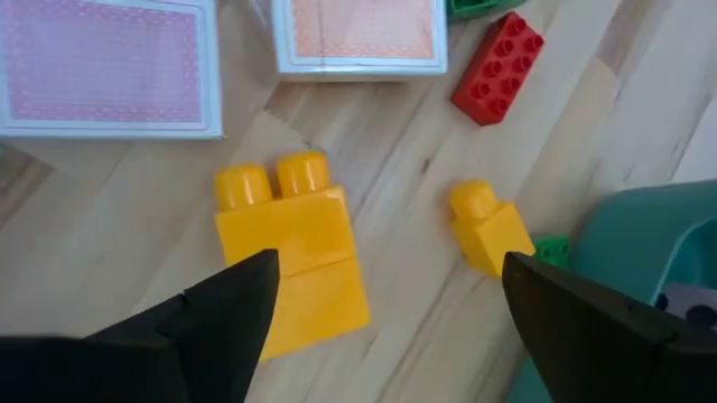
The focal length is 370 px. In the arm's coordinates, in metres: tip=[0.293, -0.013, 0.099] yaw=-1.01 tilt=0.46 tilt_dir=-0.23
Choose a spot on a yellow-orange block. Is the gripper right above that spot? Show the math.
Yellow-orange block: pixel (294, 252)
Going straight down, the gripper lands at: (327, 233)
Gap right in the image ≈ -0.016 m
Gap up in the image ≈ -0.009 m
Image right, in the arm's axes = (cos(yaw), sin(yaw)) = (cos(-1.01), sin(-1.01)) = (0.532, -0.847)
Image up, in the arm's axes = (-sin(yaw), cos(yaw)) = (0.847, 0.532)
Move = gap right × image right + gap up × image up = -0.016 × (0.532, -0.847) + (-0.009) × (0.847, 0.532) = (-0.016, 0.009) m
Goal = tip + move = (0.293, -0.013) + (-0.016, 0.009) = (0.277, -0.004) m
Length of the move = √((-0.016)² + 0.009²) = 0.018 m
Lined up (within 0.02 m)? 0.018 < 0.02, so yes
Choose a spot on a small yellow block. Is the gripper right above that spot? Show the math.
Small yellow block: pixel (491, 228)
Going straight down, the gripper lands at: (327, 233)
Gap right in the image ≈ 0.100 m
Gap up in the image ≈ -0.001 m
Image right, in the arm's axes = (cos(yaw), sin(yaw)) = (cos(-1.01), sin(-1.01)) = (0.532, -0.847)
Image up, in the arm's axes = (-sin(yaw), cos(yaw)) = (0.847, 0.532)
Move = gap right × image right + gap up × image up = 0.100 × (0.532, -0.847) + (-0.001) × (0.847, 0.532) = (0.052, -0.085) m
Goal = tip + move = (0.293, -0.013) + (0.052, -0.085) = (0.345, -0.098) m
Length of the move = √(0.052² + (-0.085)²) = 0.100 m
Lined up (within 0.02 m)? 0.100 ≥ 0.02, so no
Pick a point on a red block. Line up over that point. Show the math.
Red block: pixel (500, 67)
Going straight down, the gripper lands at: (327, 233)
Gap right in the image ≈ 0.111 m
Gap up in the image ≈ 0.097 m
Image right, in the arm's axes = (cos(yaw), sin(yaw)) = (cos(-1.01), sin(-1.01)) = (0.532, -0.847)
Image up, in the arm's axes = (-sin(yaw), cos(yaw)) = (0.847, 0.532)
Move = gap right × image right + gap up × image up = 0.111 × (0.532, -0.847) + 0.097 × (0.847, 0.532) = (0.141, -0.042) m
Goal = tip + move = (0.293, -0.013) + (0.141, -0.042) = (0.434, -0.055) m
Length of the move = √(0.141² + (-0.042)²) = 0.147 m
Lined up already (within 0.02 m)? 0.147 ≥ 0.02, so no
